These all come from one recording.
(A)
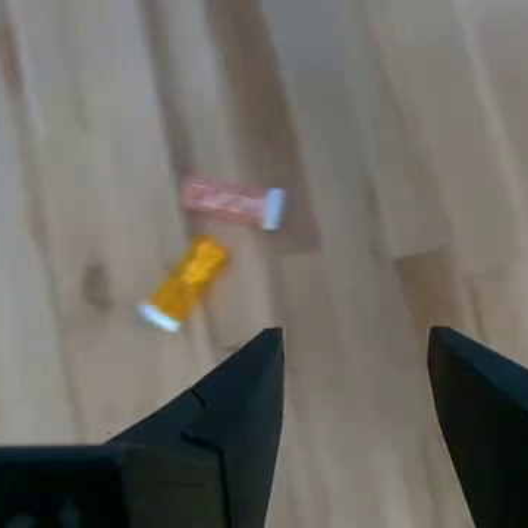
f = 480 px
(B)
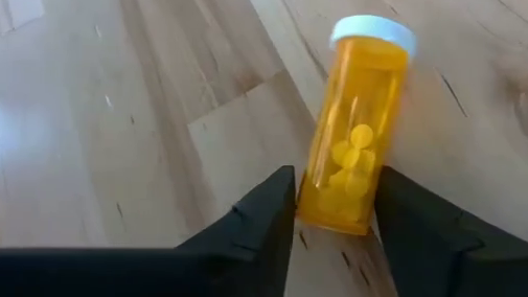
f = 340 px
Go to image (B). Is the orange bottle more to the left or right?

right

